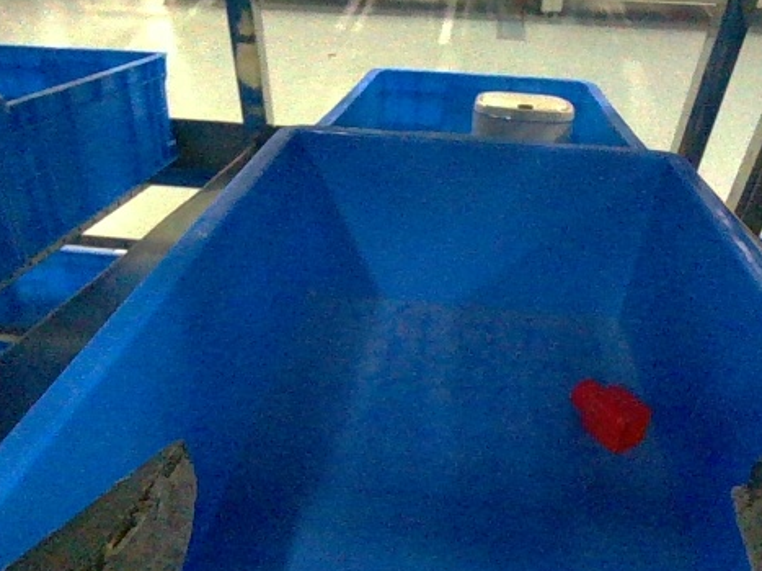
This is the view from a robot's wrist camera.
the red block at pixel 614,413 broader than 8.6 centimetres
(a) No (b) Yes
(a)
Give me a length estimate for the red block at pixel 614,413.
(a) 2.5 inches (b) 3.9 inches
(a)
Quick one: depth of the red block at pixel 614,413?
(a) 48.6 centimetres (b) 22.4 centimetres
(a)
